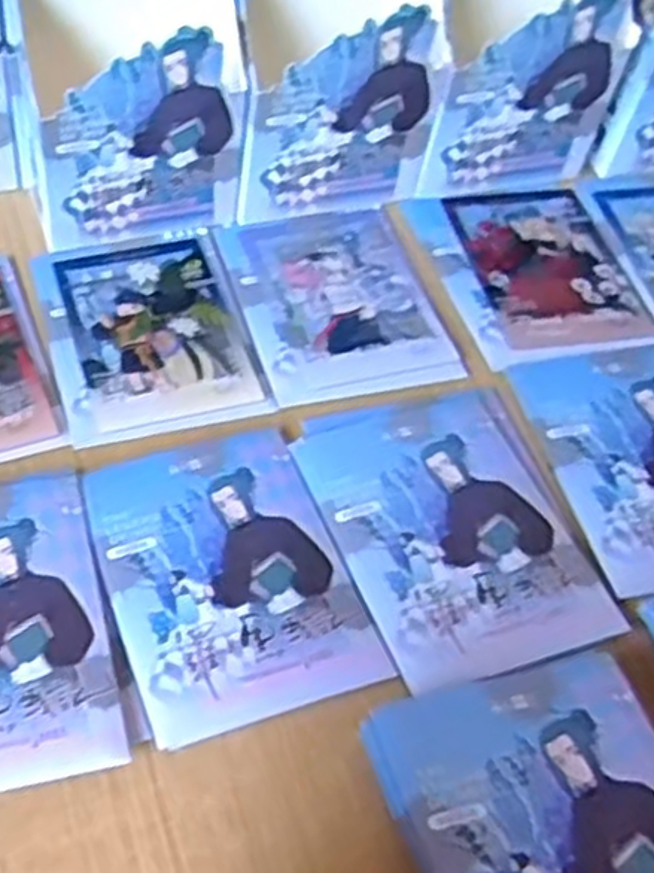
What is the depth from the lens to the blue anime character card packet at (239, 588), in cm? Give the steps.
Opposite edges: (190, 443), (279, 715)
True span across the view ≈ 13.3 cm
Span in pixels = √((279 - 190)² + (715 - 443)²) = 286 px
Focal length ≈ 990 px
Depth = focal length · true span / span in pixels = 990 · 13.3 / 286 = 46.0 cm
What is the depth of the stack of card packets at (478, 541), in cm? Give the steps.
Opposite edges: (391, 404), (523, 666)
True span across the view ≈ 14.3 cm
Span in pixels = √((523 - 391)² + (666 - 404)²) = 293 px
Depth = focal length · true span / span in pixels = 990 · 14.3 / 293 = 48.3 cm
